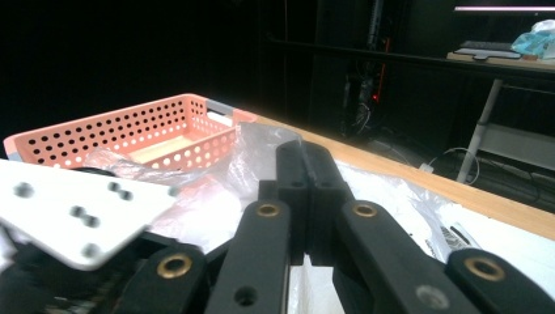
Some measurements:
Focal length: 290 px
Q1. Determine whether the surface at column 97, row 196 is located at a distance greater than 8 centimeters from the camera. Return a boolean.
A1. True

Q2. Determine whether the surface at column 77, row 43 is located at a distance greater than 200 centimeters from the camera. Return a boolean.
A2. False

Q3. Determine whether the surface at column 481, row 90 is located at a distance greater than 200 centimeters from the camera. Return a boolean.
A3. False

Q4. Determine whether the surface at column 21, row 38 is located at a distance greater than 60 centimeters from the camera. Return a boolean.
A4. True

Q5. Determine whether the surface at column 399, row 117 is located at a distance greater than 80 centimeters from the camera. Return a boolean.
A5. True

